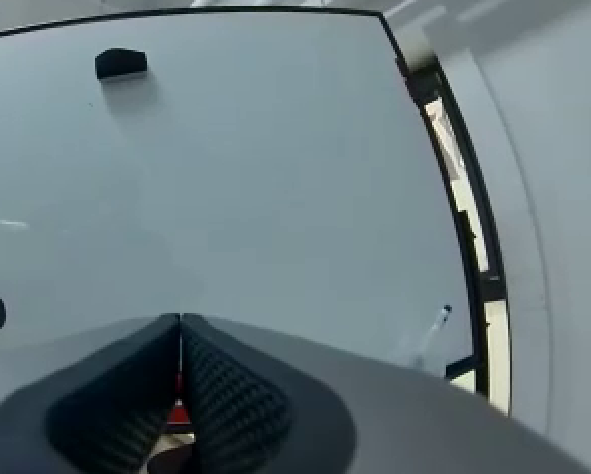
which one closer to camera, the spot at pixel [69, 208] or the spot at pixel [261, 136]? The spot at pixel [69, 208] is closer.
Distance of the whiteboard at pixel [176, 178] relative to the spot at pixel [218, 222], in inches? It comes to 4.6 inches.
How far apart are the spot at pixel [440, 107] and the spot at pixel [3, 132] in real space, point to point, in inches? About 60.3 inches, straight-line.
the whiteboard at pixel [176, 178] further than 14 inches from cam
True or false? true
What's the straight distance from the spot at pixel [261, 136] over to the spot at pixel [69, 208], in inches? Close to 16.1 inches.
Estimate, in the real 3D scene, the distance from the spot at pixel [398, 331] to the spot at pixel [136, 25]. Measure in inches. 35.0 inches
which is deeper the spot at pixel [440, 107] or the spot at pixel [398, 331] I think the spot at pixel [440, 107].
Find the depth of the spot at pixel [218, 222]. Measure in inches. Its depth is about 21.6 inches.
